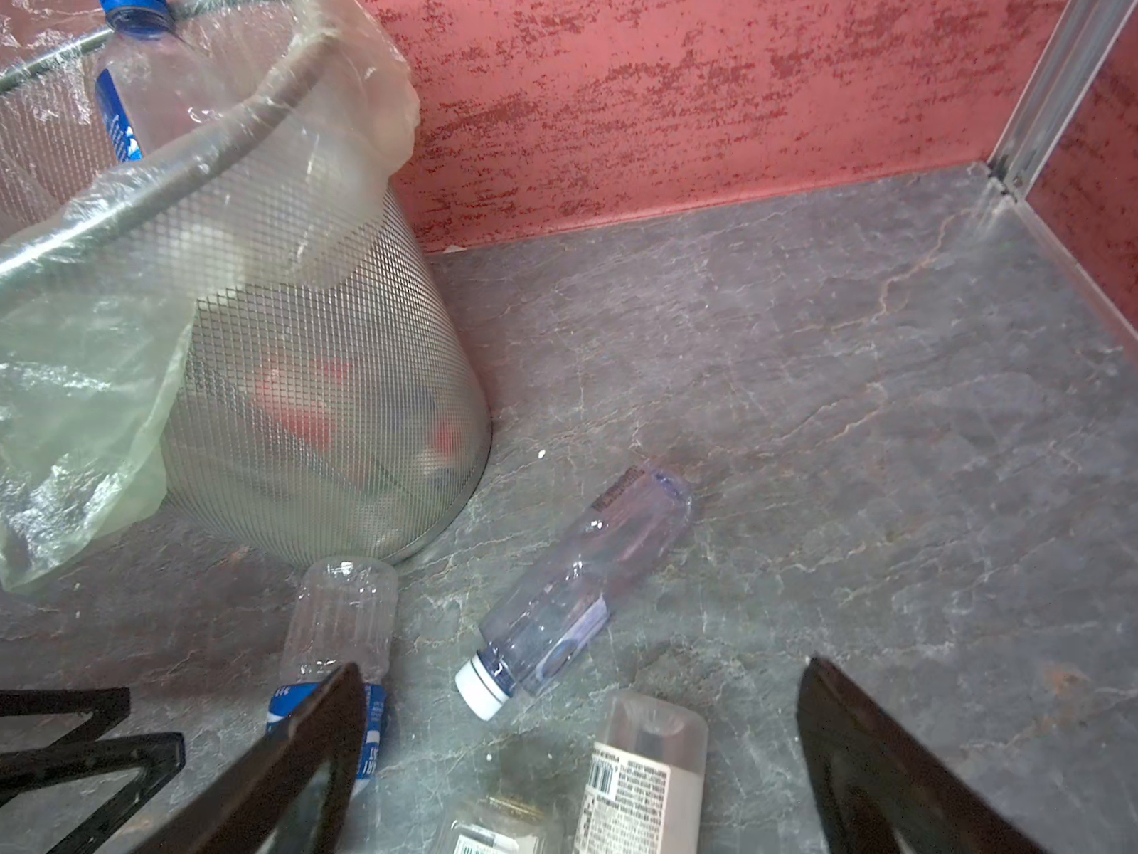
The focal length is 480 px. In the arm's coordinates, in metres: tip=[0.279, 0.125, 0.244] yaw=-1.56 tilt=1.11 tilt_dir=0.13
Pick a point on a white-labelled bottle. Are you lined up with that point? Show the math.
White-labelled bottle: at (567, 594)
Spot straight below the gripper: (653, 747)
Gap right in the image ≈ -0.045 m
Gap up in the image ≈ 0.072 m
Image right, in the arm's axes = (cos(yaw), sin(yaw)) = (cos(-1.56), sin(-1.56)) = (0.011, -1.000)
Image up, in the arm's axes = (-sin(yaw), cos(yaw)) = (1.000, 0.011)
Move = gap right × image right + gap up × image up = -0.045 × (0.011, -1.000) + 0.072 × (1.000, 0.011) = (0.072, 0.046) m
Goal = tip + move = (0.279, 0.125) + (0.072, 0.046) = (0.351, 0.171) m
Length of the move = √(0.072² + 0.046²) = 0.085 m
Lined up (within 0.02 m)? 0.085 ≥ 0.02, so no
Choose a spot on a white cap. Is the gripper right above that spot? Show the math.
White cap: at (477, 686)
Spot straight below the gripper: (653, 747)
Gap right in the image ≈ -0.101 m
Gap up in the image ≈ 0.030 m
Image right, in the arm's axes = (cos(yaw), sin(yaw)) = (cos(-1.56), sin(-1.56)) = (0.011, -1.000)
Image up, in the arm's axes = (-sin(yaw), cos(yaw)) = (1.000, 0.011)
Move = gap right × image right + gap up × image up = -0.101 × (0.011, -1.000) + 0.030 × (1.000, 0.011) = (0.029, 0.101) m
Goal = tip + move = (0.279, 0.125) + (0.029, 0.101) = (0.308, 0.226) m
Length of the move = √(0.029² + 0.101²) = 0.105 m
Lined up (within 0.02 m)? 0.105 ≥ 0.02, so no
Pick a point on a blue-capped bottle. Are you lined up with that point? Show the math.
Blue-capped bottle: at (349, 588)
Spot straight below the gripper: (653, 747)
Gap right in the image ≈ -0.210 m
Gap up in the image ≈ 0.093 m
Image right, in the arm's axes = (cos(yaw), sin(yaw)) = (cos(-1.56), sin(-1.56)) = (0.011, -1.000)
Image up, in the arm's axes = (-sin(yaw), cos(yaw)) = (1.000, 0.011)
Move = gap right × image right + gap up × image up = -0.210 × (0.011, -1.000) + 0.093 × (1.000, 0.011) = (0.091, 0.211) m
Goal = tip + move = (0.279, 0.125) + (0.091, 0.211) = (0.370, 0.336) m
Length of the move = √(0.091² + 0.211²) = 0.230 m
Lined up (within 0.02 m)? 0.230 ≥ 0.02, so no
